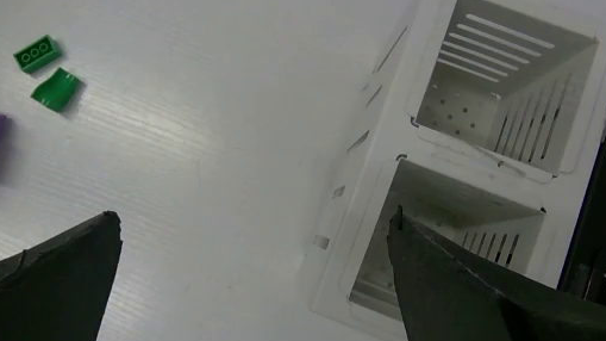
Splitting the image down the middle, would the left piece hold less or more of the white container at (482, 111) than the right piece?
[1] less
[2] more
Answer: 1
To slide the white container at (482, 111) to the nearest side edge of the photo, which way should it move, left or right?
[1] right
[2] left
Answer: 1
